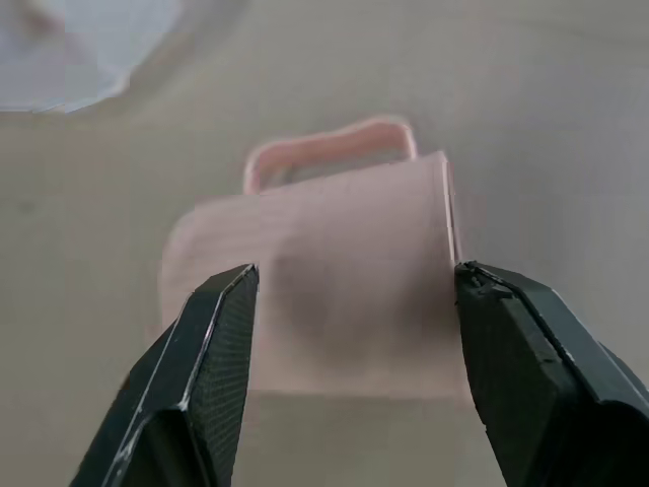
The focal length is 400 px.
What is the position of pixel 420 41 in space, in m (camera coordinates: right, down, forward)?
(0.052, -0.103, 0.203)

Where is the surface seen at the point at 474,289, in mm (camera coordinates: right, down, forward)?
(33, 10, 85)

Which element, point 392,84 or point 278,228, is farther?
point 392,84

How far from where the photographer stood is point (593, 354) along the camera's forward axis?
0.198 feet

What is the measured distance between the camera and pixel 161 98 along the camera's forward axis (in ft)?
0.831

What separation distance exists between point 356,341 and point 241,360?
0.032 meters

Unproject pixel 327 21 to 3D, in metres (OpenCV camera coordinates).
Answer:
(0.004, -0.126, 0.227)

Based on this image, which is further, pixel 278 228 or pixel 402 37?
pixel 402 37

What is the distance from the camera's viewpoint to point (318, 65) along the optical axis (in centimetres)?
21.8

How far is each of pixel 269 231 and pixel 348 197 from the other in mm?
27

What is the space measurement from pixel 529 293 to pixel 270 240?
2.84 inches

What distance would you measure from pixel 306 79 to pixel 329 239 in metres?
0.141

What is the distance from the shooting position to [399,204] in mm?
105

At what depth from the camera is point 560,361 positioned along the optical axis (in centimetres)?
6.1

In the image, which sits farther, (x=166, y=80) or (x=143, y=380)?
(x=166, y=80)

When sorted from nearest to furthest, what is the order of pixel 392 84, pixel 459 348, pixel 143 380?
pixel 143 380 → pixel 459 348 → pixel 392 84

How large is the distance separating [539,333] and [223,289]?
0.185 ft

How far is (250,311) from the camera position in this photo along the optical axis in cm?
8.9

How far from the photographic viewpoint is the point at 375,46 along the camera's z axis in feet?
0.690

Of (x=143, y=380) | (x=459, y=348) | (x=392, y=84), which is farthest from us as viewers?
(x=392, y=84)

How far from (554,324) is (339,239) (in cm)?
5.6

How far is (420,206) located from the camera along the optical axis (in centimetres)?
10.3

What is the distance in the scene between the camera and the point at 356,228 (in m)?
0.106
